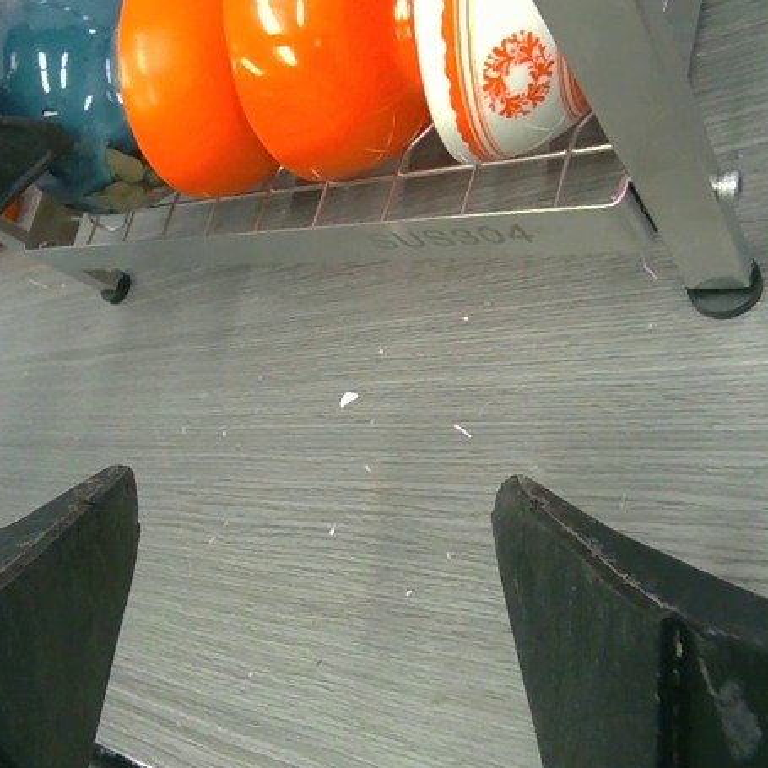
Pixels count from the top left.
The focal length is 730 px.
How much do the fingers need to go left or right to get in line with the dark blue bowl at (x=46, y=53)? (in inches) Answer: 4.9 inches left
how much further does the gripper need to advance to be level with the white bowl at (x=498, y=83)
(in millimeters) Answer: 123 millimeters
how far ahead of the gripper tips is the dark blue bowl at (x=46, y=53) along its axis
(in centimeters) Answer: 25.2 centimeters
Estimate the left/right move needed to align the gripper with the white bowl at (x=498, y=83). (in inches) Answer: 2.1 inches right
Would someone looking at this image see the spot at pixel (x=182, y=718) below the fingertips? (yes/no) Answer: yes
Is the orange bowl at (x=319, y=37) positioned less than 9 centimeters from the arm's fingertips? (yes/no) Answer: no
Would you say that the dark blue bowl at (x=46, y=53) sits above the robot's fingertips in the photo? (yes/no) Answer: yes
